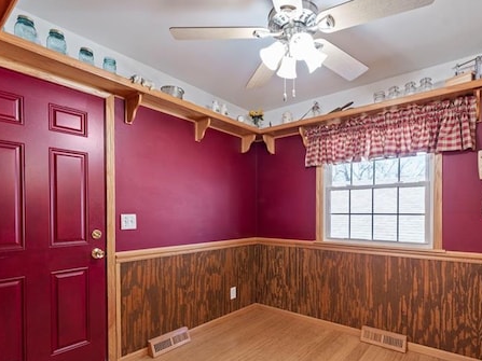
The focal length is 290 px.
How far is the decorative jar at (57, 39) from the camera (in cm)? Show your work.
Opposite edges: (56, 29), (56, 51)
Physical size ≈ 14.1 cm
Size in the image = 51 − 29 = 22 px
Depth = focal length × physical size ÷ size in the image = 290 × 14.1 ÷ 22 = 185.9 cm
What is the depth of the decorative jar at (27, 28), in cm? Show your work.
Opposite edges: (25, 15), (25, 39)
Physical size ≈ 14.3 cm
Size in the image = 39 − 15 = 24 px
Depth = focal length × physical size ÷ size in the image = 290 × 14.3 ÷ 24 = 172.8 cm
